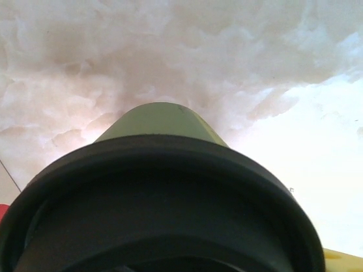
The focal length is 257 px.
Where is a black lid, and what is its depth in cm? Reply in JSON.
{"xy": [161, 195], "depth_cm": 5.7}
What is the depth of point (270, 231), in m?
0.064
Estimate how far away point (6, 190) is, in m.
0.176
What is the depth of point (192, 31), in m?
0.139
